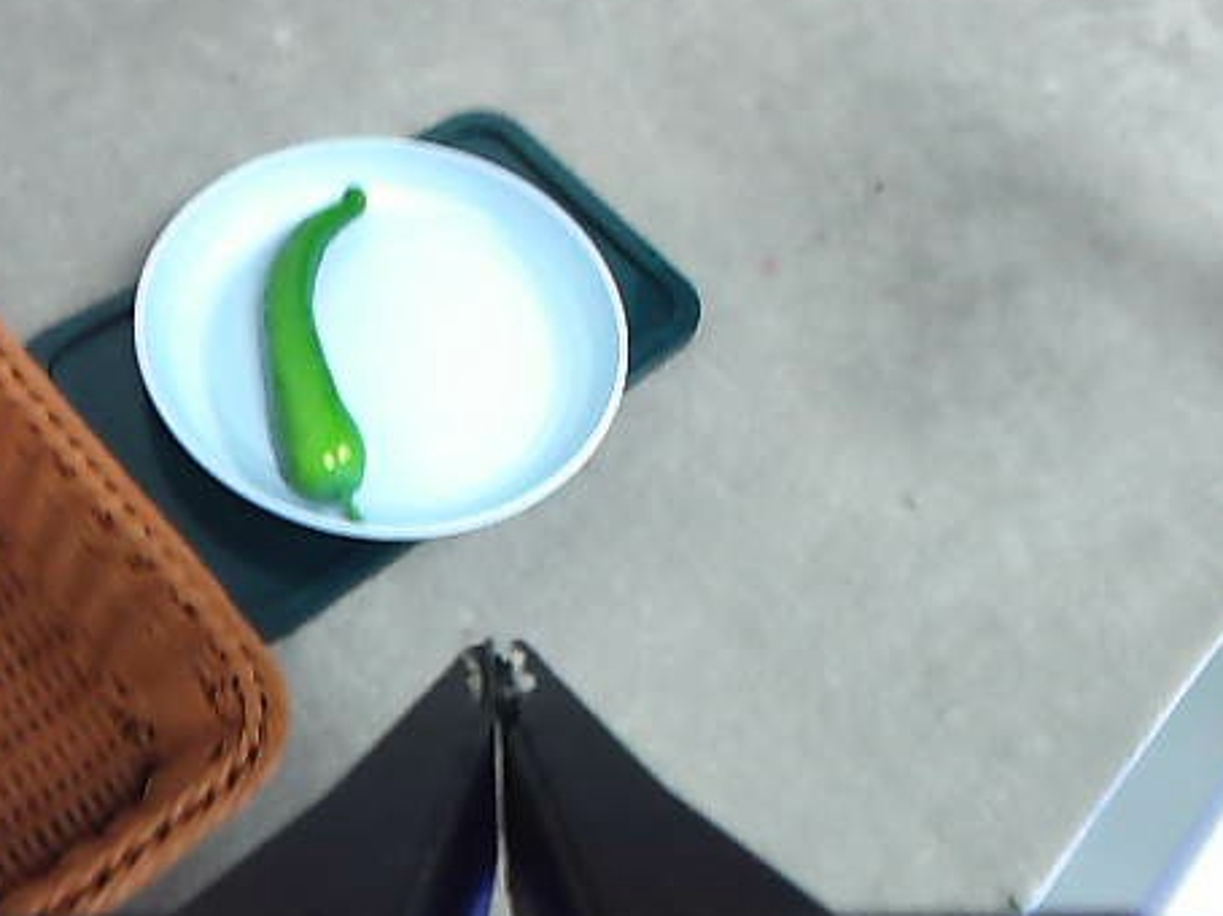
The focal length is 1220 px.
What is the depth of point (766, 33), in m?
0.688
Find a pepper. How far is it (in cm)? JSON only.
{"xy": [321, 448], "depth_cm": 47.1}
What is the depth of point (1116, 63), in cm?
72.2
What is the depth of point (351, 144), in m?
0.565
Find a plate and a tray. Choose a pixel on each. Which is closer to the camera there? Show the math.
Plate: pixel (464, 305), depth ≈ 54.9 cm
Tray: pixel (284, 569), depth ≈ 46.5 cm
Compare the depths: 46.5 < 54.9
Answer: tray
